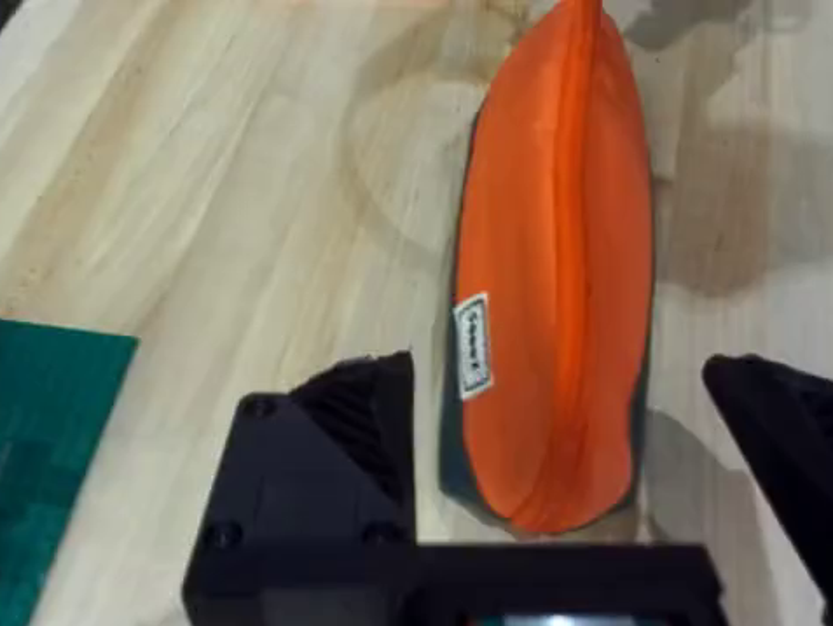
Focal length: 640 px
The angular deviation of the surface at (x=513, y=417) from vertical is 24°.
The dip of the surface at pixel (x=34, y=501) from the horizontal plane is 3°.
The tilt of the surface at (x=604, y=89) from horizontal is 53°.
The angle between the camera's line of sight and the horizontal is 63°.
